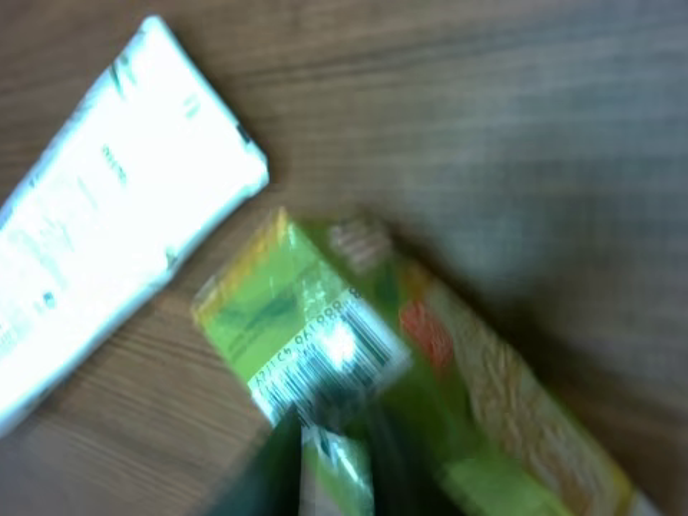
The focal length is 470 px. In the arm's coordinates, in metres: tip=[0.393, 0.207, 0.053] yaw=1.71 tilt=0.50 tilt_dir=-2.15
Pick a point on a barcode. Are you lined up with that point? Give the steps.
Barcode: pixel (343, 357)
Spot straight below the gripper: (337, 421)
Error right in the picture ≈ 0.001 m
Error up in the picture ≈ 0.014 m
Picture right, in the arm's axes = (cos(yaw), sin(yaw)) = (cos(1.71), sin(1.71)) = (-0.139, 0.990)
Picture up, in the arm's axes = (-sin(yaw), cos(yaw)) = (-0.990, -0.139)
Move = error right * picture right + error up * picture up = 0.001 * (-0.139, 0.990) + 0.014 * (-0.990, -0.139) = (-0.014, -0.001) m
New position = tip + move = (0.393, 0.207) + (-0.014, -0.001) = (0.379, 0.206) m
Length of the move = sqrt((-0.014)^2 + (-0.001)^2) = 0.014 m
Lined up (within 0.02 m)? 0.014 < 0.02, so yes
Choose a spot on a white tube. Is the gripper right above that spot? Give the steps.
White tube: pixel (152, 164)
Spot straight below the gripper: (337, 421)
Error right in the picture ≈ -0.085 m
Error up in the picture ≈ 0.059 m
Picture right, in the arm's axes = (cos(yaw), sin(yaw)) = (cos(1.71), sin(1.71)) = (-0.139, 0.990)
Picture up, in the arm's axes = (-sin(yaw), cos(yaw)) = (-0.990, -0.139)
Move = error right * picture right + error up * picture up = -0.085 * (-0.139, 0.990) + 0.059 * (-0.990, -0.139) = (-0.047, -0.092) m
New position = tip + move = (0.393, 0.207) + (-0.047, -0.092) = (0.346, 0.115) m
Length of the move = sqrt((-0.047)^2 + (-0.092)^2) = 0.103 m
Lined up (within 0.02 m)? 0.103 >= 0.02, so no
